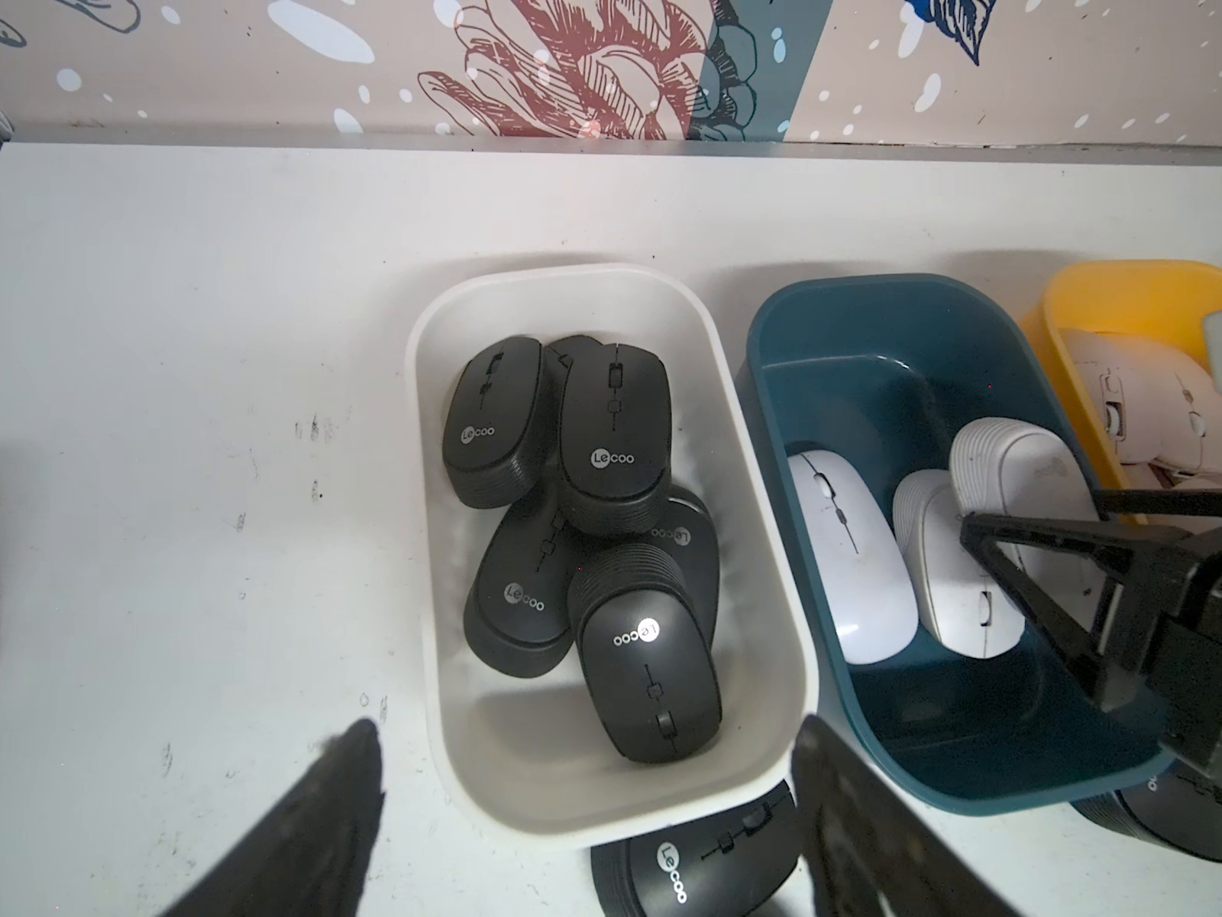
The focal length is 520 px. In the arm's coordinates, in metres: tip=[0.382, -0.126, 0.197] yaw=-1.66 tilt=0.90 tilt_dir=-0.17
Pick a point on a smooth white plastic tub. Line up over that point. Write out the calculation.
Smooth white plastic tub: at (529, 766)
Spot straight below the gripper: (548, 712)
Gap right in the image ~ -0.009 m
Gap up in the image ~ -0.022 m
Image right, in the arm's axes = (cos(yaw), sin(yaw)) = (cos(-1.66), sin(-1.66)) = (-0.089, -0.996)
Image up, in the arm's axes = (-sin(yaw), cos(yaw)) = (0.996, -0.089)
Move = gap right * image right + gap up * image up = -0.009 * (-0.089, -0.996) + (-0.022) * (0.996, -0.089) = (-0.021, 0.011) m
Target = tip + move = (0.382, -0.126) + (-0.021, 0.011) = (0.361, -0.115) m
Length of the move = sqrt((-0.021)**2 + 0.011**2) = 0.024 m
Lined up before moving (within 0.02 m)? 0.024 >= 0.02, so no
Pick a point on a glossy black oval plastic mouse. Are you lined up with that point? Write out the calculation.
Glossy black oval plastic mouse: at (504, 403)
Spot straight below the gripper: (548, 712)
Gap right in the image ~ -0.029 m
Gap up in the image ~ 0.141 m
Image right, in the arm's axes = (cos(yaw), sin(yaw)) = (cos(-1.66), sin(-1.66)) = (-0.089, -0.996)
Image up, in the arm's axes = (-sin(yaw), cos(yaw)) = (0.996, -0.089)
Move = gap right * image right + gap up * image up = -0.029 * (-0.089, -0.996) + 0.141 * (0.996, -0.089) = (0.143, 0.016) m
Target = tip + move = (0.382, -0.126) + (0.143, 0.016) = (0.525, -0.110) m
Length of the move = sqrt(0.143**2 + 0.016**2) = 0.144 m
Lined up (within 0.02 m)? 0.144 >= 0.02, so no
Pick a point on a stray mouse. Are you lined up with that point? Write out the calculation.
Stray mouse: at (855, 549)
Spot straight below the gripper: (548, 712)
Gap right in the image ~ 0.162 m
Gap up in the image ~ 0.074 m
Image right, in the arm's axes = (cos(yaw), sin(yaw)) = (cos(-1.66), sin(-1.66)) = (-0.089, -0.996)
Image up, in the arm's axes = (-sin(yaw), cos(yaw)) = (0.996, -0.089)
Move = gap right * image right + gap up * image up = 0.162 * (-0.089, -0.996) + 0.074 * (0.996, -0.089) = (0.059, -0.168) m
Target = tip + move = (0.382, -0.126) + (0.059, -0.168) = (0.441, -0.294) m
Length of the move = sqrt(0.059**2 + (-0.168)**2) = 0.178 m
Lined up (within 0.02 m)? 0.178 >= 0.02, so no
